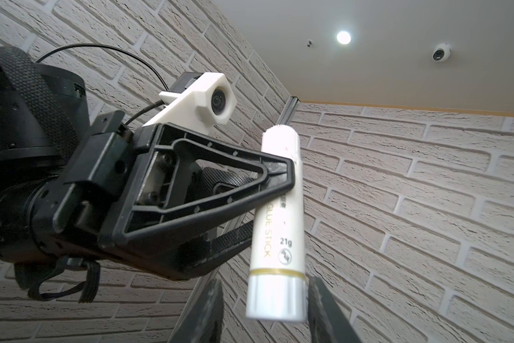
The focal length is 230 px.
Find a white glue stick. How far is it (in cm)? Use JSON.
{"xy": [276, 291], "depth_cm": 8.9}
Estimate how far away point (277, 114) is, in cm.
93.7
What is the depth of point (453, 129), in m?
0.573
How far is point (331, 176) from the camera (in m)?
0.735
